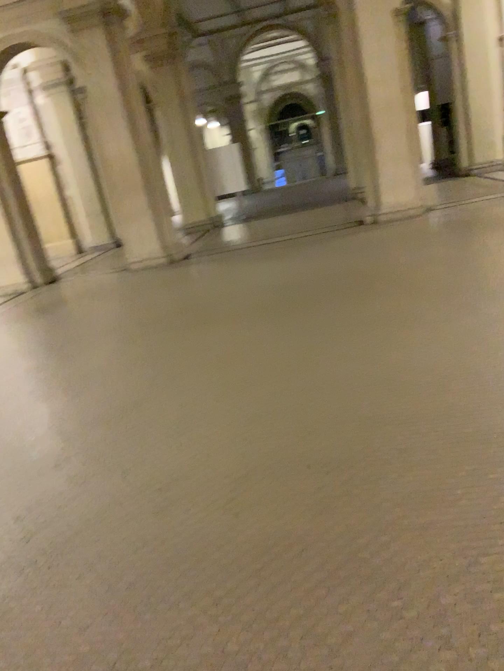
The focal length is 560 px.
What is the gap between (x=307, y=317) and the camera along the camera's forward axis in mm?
4809

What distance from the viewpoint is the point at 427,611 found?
1.69m

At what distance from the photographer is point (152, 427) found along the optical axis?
340 centimetres

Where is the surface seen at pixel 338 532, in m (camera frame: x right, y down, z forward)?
(0.33, 0.77, 2.12)

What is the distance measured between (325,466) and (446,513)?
2.06ft

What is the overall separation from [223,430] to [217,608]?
4.41ft

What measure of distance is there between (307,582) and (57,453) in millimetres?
1966

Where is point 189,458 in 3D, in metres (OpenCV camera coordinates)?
(-0.32, 0.68, 2.93)

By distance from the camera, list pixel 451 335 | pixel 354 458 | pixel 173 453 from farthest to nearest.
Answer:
pixel 451 335, pixel 173 453, pixel 354 458

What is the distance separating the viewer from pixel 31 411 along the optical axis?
162 inches

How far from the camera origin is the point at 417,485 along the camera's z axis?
229 cm

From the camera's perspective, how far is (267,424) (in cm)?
312

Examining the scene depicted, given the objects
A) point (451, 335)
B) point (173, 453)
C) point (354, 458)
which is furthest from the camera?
point (451, 335)

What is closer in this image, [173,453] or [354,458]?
[354,458]

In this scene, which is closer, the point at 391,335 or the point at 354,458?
the point at 354,458

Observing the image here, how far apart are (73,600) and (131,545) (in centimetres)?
31

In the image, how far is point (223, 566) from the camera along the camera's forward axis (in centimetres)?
208

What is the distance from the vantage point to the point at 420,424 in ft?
9.04

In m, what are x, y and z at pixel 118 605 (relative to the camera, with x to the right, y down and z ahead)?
(-0.47, 0.99, 2.00)

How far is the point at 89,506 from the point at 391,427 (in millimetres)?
1527

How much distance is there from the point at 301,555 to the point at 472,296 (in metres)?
3.04

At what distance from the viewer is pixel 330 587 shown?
1.86 metres
